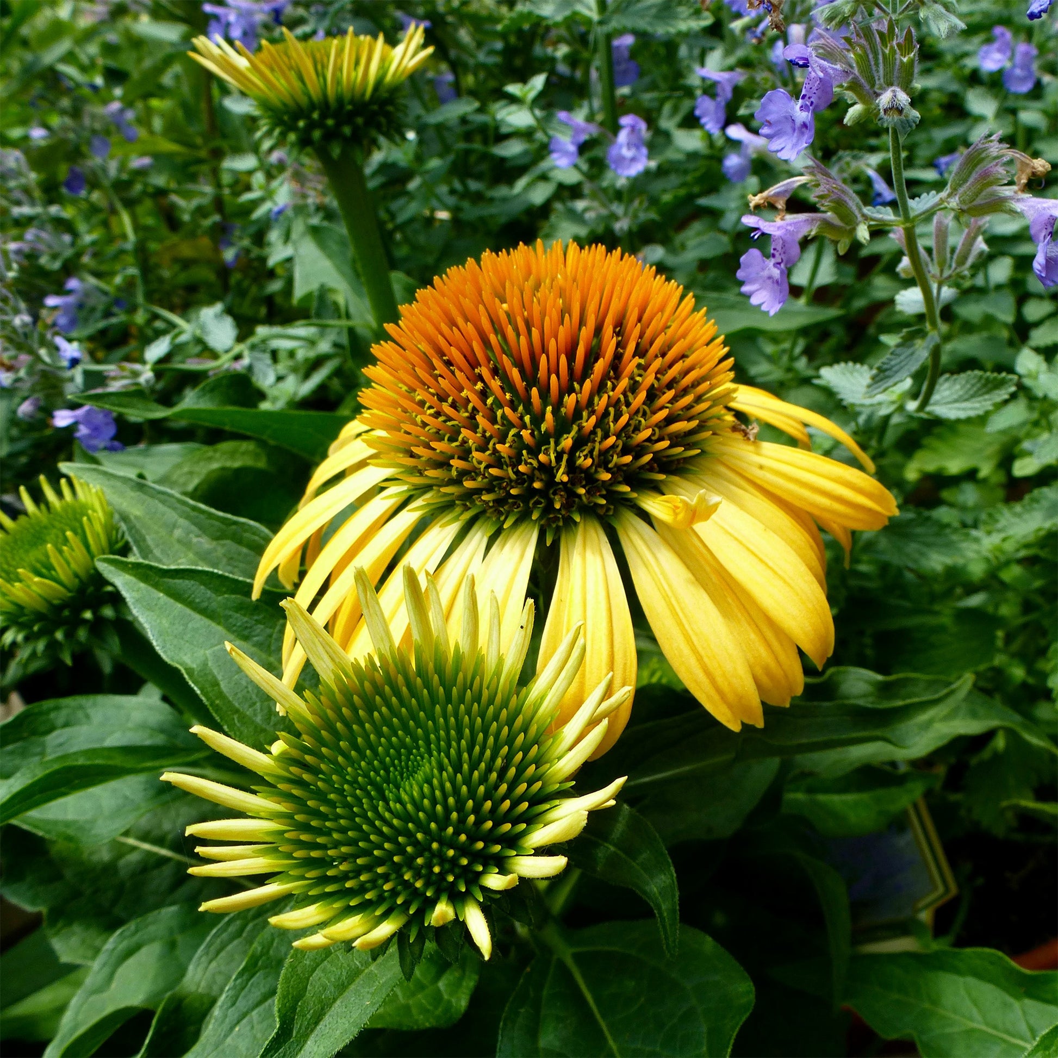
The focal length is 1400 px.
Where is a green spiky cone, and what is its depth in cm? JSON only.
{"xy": [406, 779], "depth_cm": 13.7}
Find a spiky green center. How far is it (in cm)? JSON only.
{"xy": [411, 784], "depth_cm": 13.6}
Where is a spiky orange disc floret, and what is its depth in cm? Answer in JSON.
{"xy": [545, 382], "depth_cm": 15.6}
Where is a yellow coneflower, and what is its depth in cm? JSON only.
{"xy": [583, 471], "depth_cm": 15.4}
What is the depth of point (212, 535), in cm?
17.5
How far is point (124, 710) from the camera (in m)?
0.187
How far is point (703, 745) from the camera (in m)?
0.162
